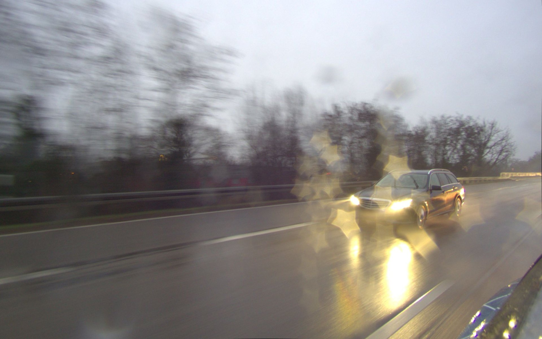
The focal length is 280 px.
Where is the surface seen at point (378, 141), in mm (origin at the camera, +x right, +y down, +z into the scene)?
(9323, -1944, 23419)

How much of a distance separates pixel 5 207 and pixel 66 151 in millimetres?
3302

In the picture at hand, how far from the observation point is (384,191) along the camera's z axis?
7175mm

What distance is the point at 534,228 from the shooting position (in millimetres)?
7113

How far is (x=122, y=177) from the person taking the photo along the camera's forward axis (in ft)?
34.7

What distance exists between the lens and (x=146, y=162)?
12.4m

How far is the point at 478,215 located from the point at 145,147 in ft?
39.7

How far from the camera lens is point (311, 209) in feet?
33.2

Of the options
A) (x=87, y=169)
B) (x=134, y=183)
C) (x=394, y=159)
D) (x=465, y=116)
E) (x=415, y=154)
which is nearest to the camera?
(x=134, y=183)

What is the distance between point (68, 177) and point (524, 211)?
16.0 m

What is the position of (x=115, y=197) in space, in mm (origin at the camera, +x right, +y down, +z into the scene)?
(-4485, 895, 8251)

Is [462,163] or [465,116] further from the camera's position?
[462,163]

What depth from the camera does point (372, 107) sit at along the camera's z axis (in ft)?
84.5

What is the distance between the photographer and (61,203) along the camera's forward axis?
292 inches

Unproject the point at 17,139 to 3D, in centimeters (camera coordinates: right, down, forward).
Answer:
(-756, -77, 848)

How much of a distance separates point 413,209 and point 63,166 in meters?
10.9

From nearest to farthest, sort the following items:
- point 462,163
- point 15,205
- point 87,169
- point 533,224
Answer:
point 15,205 → point 533,224 → point 87,169 → point 462,163

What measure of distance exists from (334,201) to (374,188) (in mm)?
5323

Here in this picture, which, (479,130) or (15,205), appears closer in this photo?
(15,205)

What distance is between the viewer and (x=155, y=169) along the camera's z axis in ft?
39.1

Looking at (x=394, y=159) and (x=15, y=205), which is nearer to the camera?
(x=15, y=205)

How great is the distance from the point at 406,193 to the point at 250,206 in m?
5.68

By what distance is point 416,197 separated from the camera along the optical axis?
273 inches
